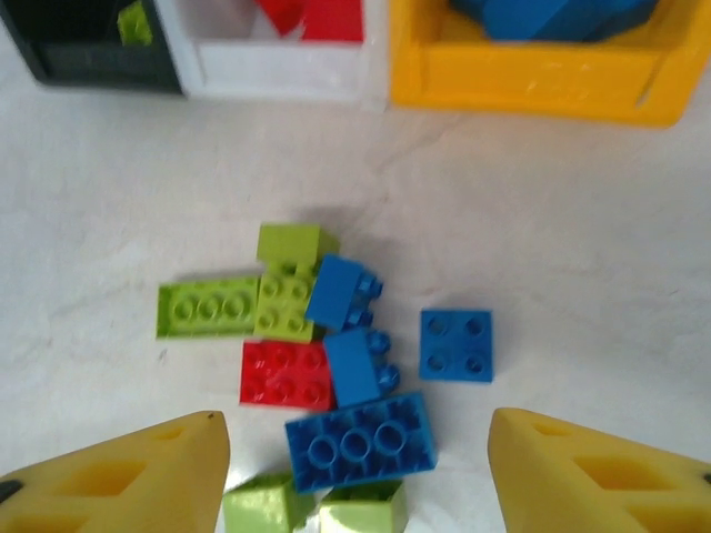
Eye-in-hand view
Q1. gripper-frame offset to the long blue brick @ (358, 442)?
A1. right by 0.2 cm, down by 8.4 cm and forward by 7.3 cm

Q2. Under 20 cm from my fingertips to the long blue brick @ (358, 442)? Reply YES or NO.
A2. YES

